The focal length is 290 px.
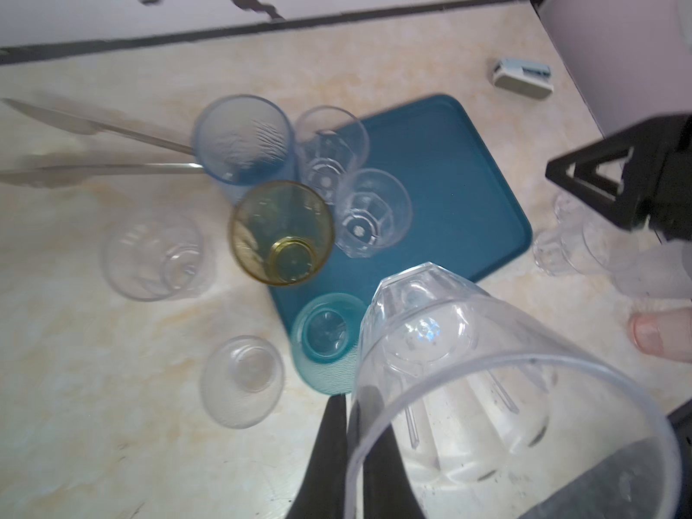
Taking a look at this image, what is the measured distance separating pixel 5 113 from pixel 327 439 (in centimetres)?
53.1

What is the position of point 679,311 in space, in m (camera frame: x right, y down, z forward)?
(0.457, 0.066, 0.393)

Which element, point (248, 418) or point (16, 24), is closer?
point (248, 418)

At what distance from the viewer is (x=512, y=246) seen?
0.429 m

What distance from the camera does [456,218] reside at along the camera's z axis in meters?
0.422

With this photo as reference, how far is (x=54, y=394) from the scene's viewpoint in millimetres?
303

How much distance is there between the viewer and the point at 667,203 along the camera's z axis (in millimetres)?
177

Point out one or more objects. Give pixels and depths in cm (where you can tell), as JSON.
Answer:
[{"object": "short clear faceted tumbler", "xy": [469, 381]}, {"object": "beige marbled table", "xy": [66, 314], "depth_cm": 31.8}, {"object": "flat dark teal-blue plastic tray", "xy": [448, 179], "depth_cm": 43.4}]

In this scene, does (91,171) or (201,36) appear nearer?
(91,171)

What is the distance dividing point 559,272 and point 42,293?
2.119 feet

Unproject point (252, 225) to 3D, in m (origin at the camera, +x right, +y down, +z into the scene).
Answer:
(-0.078, -0.027, 0.242)

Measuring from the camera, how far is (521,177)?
462mm

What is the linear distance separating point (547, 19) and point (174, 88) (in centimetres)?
72.0

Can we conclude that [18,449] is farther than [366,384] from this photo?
Yes

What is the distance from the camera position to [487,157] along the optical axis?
45.3cm

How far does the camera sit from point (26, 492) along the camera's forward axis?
0.934 ft

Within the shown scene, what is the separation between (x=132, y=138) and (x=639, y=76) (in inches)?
32.25

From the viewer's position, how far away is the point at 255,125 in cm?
26.7
